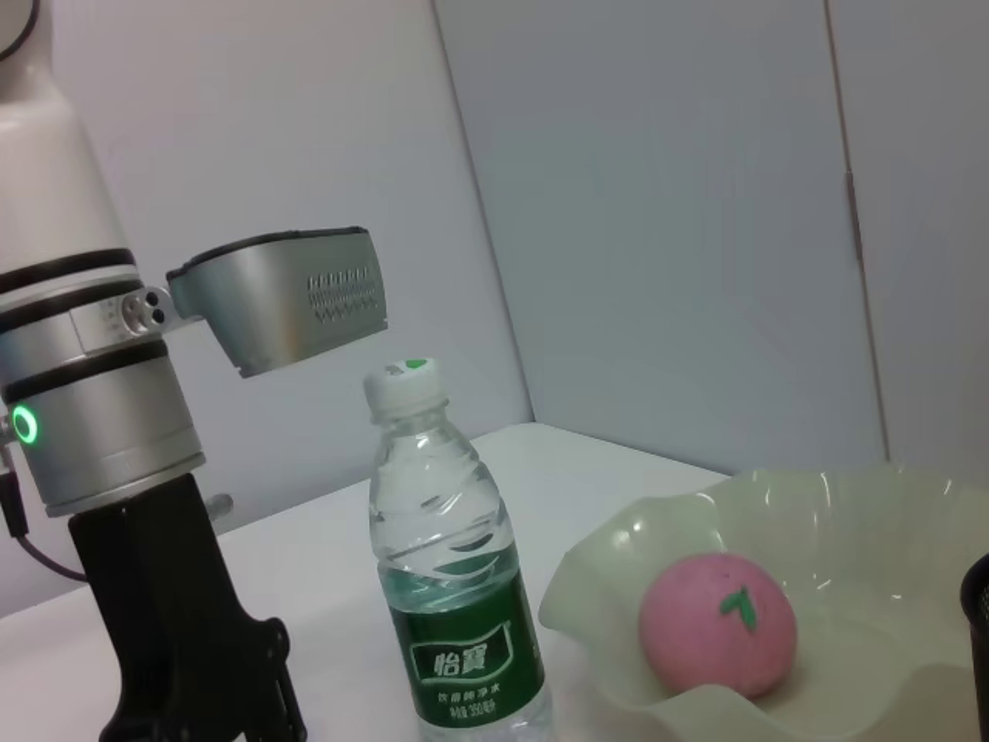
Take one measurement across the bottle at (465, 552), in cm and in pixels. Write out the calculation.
Real span ≈ 5.9 cm
Edge pixels: (377, 573), (514, 542)
Apparent span = sqrt((514 - 377)^2 + (573 - 542)^2) = 140 px
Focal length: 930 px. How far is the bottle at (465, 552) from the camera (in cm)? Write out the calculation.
Distance = focal length * real span / apparent span = 930 * 5.9 / 140 = 39.2 cm
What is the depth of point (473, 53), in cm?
79.8
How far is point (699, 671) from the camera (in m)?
0.40
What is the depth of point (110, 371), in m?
0.32
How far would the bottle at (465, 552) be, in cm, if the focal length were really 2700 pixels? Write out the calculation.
Distance = focal length * real span / apparent span = 2700 * 5.9 / 140 = 113.8 cm
